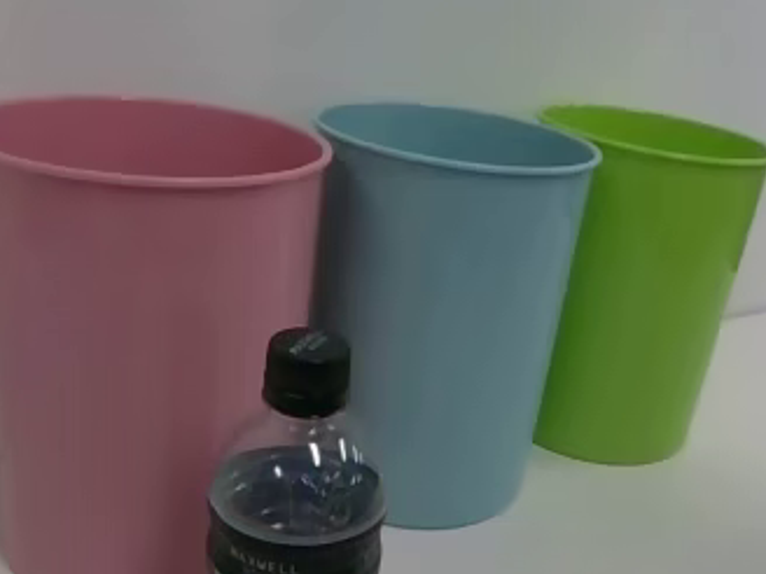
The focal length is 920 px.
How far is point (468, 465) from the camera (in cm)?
53.7
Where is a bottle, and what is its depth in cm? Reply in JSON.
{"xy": [293, 523], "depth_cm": 32.7}
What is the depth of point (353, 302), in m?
0.495
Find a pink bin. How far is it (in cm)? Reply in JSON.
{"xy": [129, 302], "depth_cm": 37.3}
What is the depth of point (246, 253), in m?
0.385
